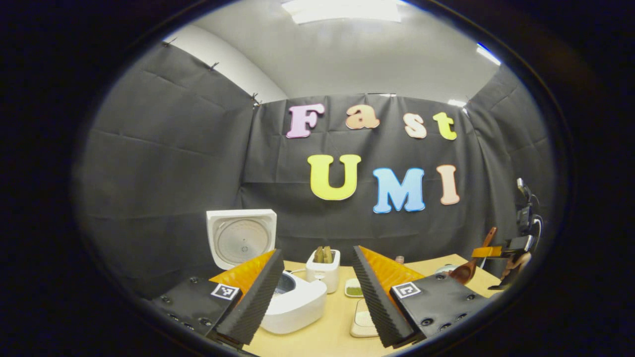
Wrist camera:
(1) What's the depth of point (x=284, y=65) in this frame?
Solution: 210.2 centimeters
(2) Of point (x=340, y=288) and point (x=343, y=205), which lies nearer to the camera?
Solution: Point (x=340, y=288)
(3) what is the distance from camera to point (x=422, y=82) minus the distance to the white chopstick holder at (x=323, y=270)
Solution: 121.2 centimeters
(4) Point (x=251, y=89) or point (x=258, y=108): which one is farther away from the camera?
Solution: Point (x=251, y=89)
